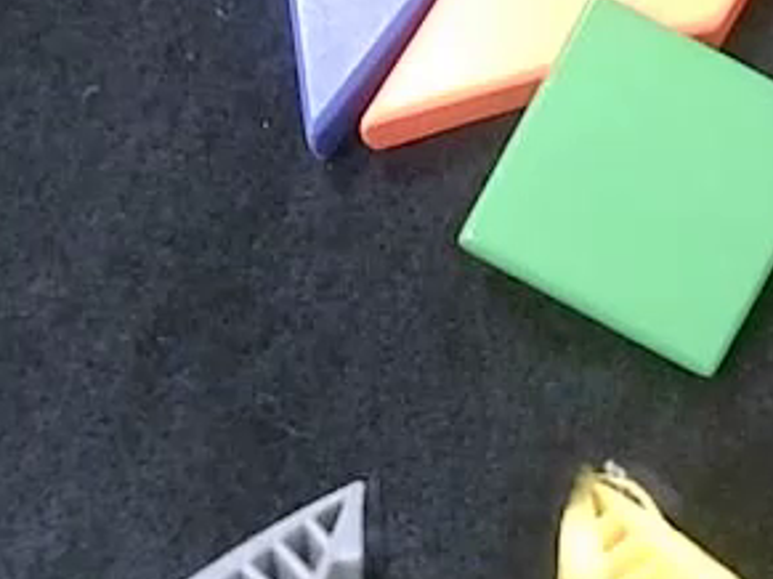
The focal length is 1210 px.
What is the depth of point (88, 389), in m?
0.16
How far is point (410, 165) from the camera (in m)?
0.16
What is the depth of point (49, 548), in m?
0.16
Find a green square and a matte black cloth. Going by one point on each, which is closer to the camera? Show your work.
Green square: pixel (652, 187), depth ≈ 14.4 cm
Matte black cloth: pixel (6, 312), depth ≈ 16.4 cm
Comparison: 14.4 < 16.4
Closer: green square
